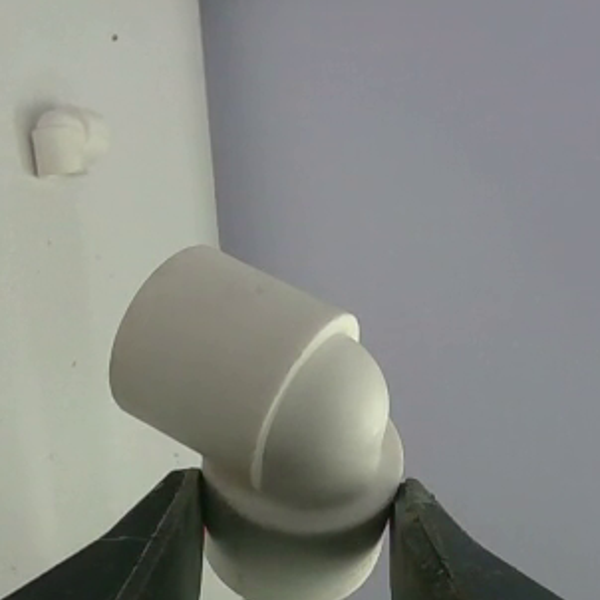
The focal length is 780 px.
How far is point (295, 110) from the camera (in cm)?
86.1
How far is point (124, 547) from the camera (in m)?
0.105
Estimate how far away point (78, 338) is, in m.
0.565
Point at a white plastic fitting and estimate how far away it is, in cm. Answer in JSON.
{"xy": [253, 372], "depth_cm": 12.3}
